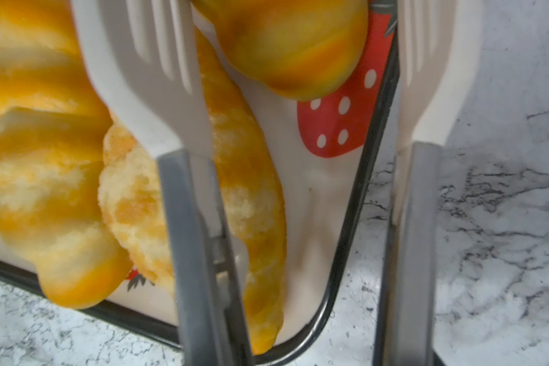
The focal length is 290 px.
the striped croissant at pixel column 278, row 3 from gripper fingertips - 0.097 m.
